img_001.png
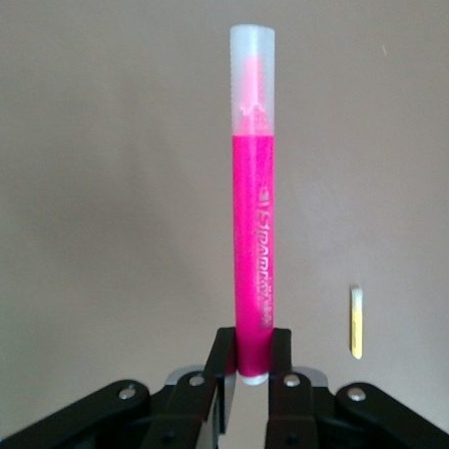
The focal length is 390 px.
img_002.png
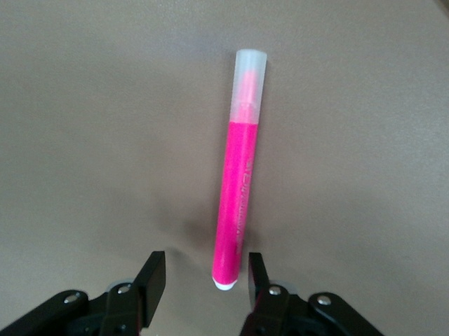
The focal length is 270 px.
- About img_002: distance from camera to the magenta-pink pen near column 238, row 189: 14.3 centimetres
